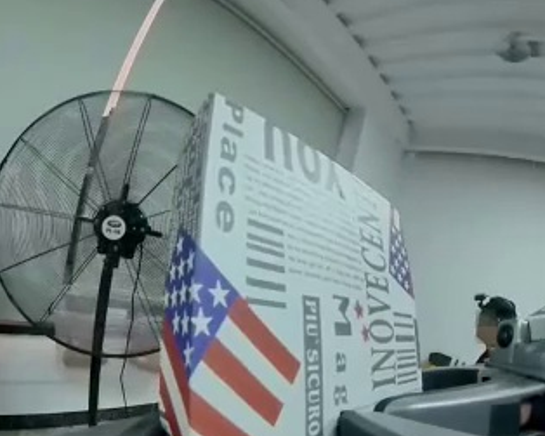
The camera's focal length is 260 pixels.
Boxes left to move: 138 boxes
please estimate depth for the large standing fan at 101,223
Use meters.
0.63
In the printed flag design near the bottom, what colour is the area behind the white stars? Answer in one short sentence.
The area behind the stars is blue.
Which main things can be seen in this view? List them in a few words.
Fan, printed box, walls, ceiling
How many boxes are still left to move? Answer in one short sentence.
There are 138 boxes left to move.
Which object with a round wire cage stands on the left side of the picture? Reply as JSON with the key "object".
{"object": "fan"}
